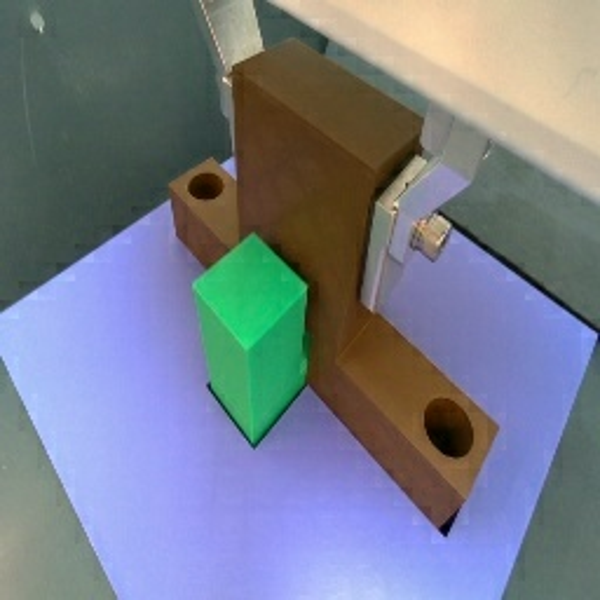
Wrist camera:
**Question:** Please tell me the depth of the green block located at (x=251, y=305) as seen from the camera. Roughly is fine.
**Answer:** roughly 13 centimeters

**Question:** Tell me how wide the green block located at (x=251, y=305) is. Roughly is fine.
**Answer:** roughly 4 centimeters

